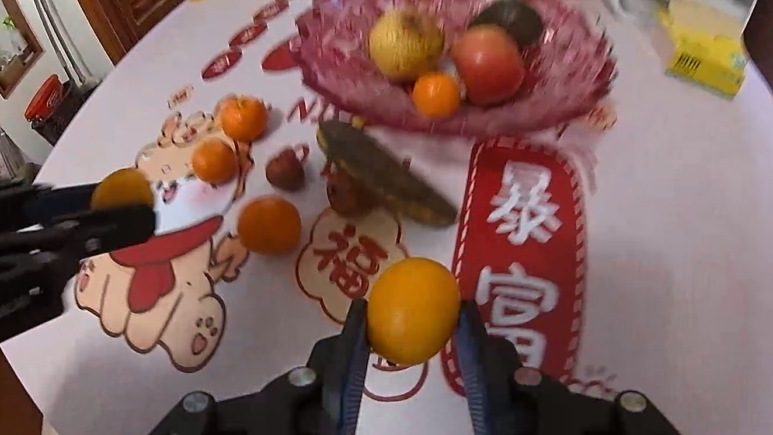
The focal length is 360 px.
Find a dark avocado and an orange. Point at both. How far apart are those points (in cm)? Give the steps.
Dark avocado: pixel (514, 15), depth ≈ 28.6 cm
Orange: pixel (270, 221), depth ≈ 21.8 cm
Offset across the image ≈ 26.6 cm
Depth offset = 28.6 - 21.8 = 6.8 cm
Distance = √(offset across the image² + depth offset²) = √(26.6² + 6.8²) = 27.5 cm
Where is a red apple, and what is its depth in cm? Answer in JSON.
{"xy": [487, 57], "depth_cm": 26.3}
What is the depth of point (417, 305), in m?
0.100
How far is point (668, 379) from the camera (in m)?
0.185
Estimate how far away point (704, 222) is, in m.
0.244
